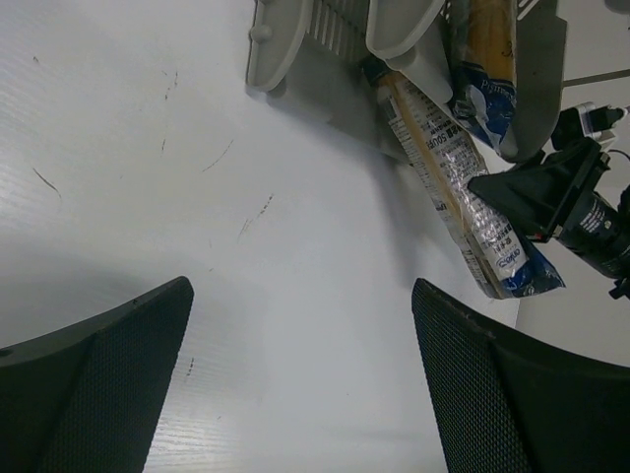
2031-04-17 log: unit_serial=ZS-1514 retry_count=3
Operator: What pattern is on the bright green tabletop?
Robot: The tabletop is whitish-grey, not green, with dark scuff marks.
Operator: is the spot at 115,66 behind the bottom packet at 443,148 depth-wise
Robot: No.
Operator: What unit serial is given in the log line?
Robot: The unit serial is ZS-1514.
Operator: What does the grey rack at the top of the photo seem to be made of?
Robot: It seems to be made of plastic.
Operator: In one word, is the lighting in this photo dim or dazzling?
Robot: Dim
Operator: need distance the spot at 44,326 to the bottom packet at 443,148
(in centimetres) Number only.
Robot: 31.9
